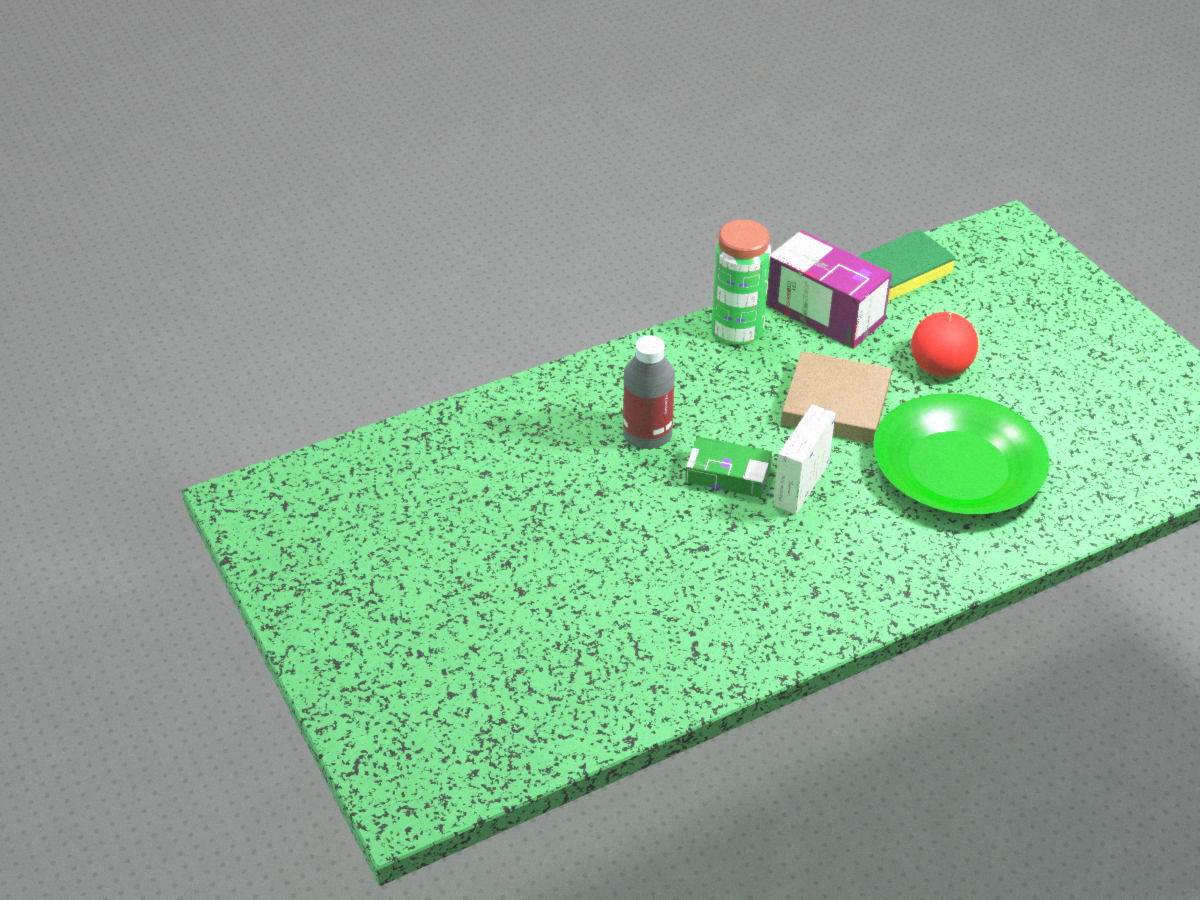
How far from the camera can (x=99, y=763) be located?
2.520m

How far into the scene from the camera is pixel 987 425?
1.925m

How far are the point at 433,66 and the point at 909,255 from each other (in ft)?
6.584

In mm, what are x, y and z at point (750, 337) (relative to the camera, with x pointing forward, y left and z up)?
(2026, -175, 130)

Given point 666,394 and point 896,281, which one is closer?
point 666,394

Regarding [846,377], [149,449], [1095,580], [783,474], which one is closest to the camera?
[783,474]

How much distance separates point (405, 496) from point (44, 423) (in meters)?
1.407

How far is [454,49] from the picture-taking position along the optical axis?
393.2 cm

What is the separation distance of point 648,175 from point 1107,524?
6.278ft

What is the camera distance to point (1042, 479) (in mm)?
1845

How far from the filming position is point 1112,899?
2364 mm

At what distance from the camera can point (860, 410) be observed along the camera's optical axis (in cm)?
192.3

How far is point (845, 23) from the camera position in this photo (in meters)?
4.019

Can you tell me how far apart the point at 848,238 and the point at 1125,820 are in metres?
1.373

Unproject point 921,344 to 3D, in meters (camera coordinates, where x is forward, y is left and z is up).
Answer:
(1.964, -0.361, 0.119)

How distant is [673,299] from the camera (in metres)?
3.291

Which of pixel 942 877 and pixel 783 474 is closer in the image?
pixel 783 474
